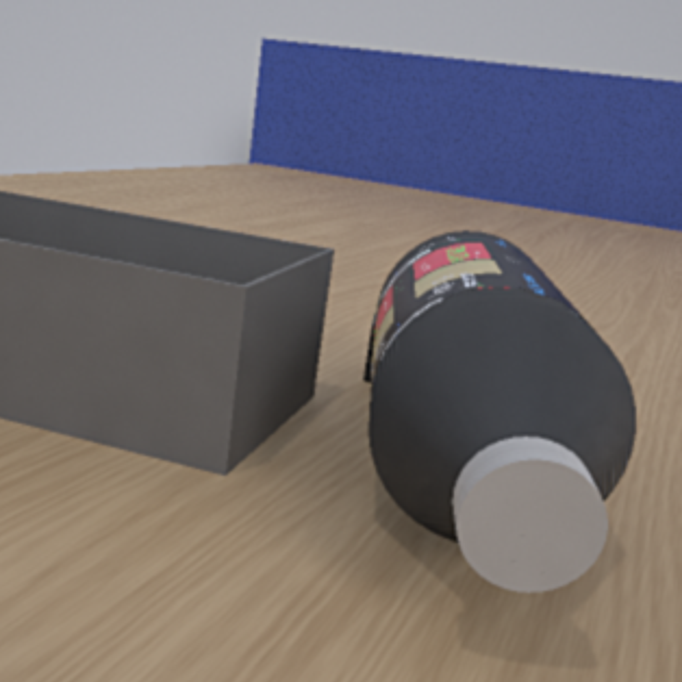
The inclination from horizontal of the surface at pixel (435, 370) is 56 degrees.
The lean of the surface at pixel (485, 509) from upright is 0 degrees.
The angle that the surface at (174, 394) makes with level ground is 90 degrees.
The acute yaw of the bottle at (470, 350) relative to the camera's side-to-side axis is 87 degrees.
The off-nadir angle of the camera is 76 degrees.
